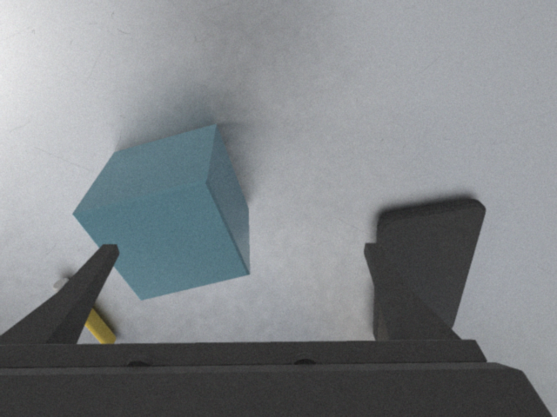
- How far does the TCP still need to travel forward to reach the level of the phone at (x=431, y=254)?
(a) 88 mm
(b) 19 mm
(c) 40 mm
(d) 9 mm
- a
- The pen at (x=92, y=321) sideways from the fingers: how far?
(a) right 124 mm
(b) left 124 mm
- b
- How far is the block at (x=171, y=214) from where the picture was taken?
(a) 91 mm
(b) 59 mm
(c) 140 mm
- c
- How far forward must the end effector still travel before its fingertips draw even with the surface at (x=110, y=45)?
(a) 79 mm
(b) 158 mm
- a
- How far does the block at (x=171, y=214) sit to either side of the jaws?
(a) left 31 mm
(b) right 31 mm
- a
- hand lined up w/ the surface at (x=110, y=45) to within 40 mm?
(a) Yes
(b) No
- b
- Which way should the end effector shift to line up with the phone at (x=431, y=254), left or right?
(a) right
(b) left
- a
